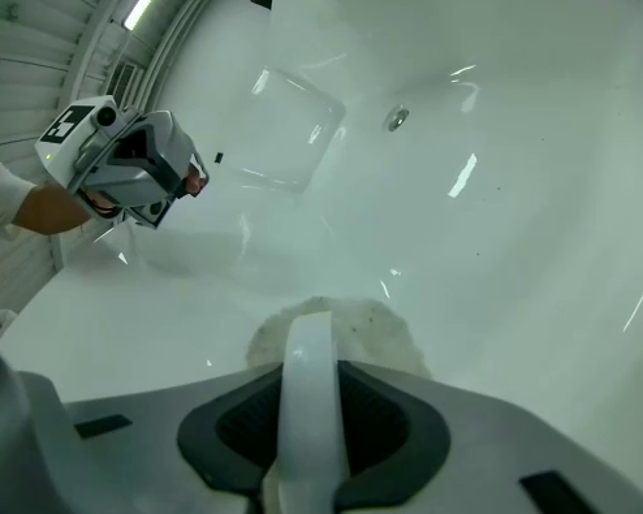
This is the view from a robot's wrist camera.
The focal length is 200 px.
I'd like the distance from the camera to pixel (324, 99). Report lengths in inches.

30.6 in.

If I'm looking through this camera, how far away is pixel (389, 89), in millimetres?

477 mm.

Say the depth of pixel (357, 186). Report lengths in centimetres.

52.0 cm.

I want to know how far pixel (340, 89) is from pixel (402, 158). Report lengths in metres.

0.552 m.

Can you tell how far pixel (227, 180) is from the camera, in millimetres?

880 mm.

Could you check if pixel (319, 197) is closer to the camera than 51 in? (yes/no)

Yes.

